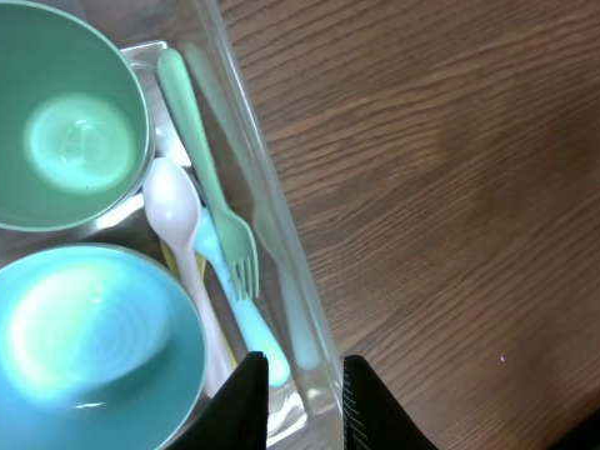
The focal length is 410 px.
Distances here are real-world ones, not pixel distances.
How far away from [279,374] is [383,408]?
0.755 feet

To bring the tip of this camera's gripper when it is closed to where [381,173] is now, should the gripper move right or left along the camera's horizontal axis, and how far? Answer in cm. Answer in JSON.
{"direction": "right", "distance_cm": 6.1}

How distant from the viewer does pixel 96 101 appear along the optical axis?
0.222m

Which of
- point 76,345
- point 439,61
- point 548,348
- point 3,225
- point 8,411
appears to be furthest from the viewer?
point 548,348

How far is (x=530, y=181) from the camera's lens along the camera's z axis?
348 millimetres

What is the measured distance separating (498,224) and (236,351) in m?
0.238

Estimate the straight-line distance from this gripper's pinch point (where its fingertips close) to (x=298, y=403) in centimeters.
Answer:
23.0

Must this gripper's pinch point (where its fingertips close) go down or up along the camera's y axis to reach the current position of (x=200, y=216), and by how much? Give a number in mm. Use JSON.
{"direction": "up", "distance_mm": 39}

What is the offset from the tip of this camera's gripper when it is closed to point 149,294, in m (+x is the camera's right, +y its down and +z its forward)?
(-0.090, 0.007, 0.147)

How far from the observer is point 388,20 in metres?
0.299

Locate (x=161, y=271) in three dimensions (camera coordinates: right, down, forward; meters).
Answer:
(-0.072, 0.025, 0.214)

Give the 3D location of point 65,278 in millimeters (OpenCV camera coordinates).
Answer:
(-131, 30, 228)

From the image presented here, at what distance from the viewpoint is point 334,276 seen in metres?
0.303

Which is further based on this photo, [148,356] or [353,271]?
[353,271]

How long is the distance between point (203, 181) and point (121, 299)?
0.087 m

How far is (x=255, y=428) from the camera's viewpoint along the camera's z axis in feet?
0.279

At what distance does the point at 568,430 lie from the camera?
0.384 metres

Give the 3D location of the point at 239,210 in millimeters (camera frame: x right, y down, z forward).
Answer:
(-41, -10, 280)

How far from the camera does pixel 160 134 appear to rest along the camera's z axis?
0.854 ft

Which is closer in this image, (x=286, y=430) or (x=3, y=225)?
(x=3, y=225)

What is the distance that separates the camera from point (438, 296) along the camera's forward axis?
13.00 inches

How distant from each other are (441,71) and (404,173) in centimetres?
8.5

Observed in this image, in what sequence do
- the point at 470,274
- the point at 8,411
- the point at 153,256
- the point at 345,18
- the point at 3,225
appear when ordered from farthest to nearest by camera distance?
1. the point at 470,274
2. the point at 345,18
3. the point at 153,256
4. the point at 8,411
5. the point at 3,225

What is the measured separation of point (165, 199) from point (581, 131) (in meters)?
0.362

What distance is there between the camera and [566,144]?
1.168ft

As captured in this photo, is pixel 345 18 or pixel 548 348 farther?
pixel 548 348

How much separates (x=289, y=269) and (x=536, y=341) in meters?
0.247
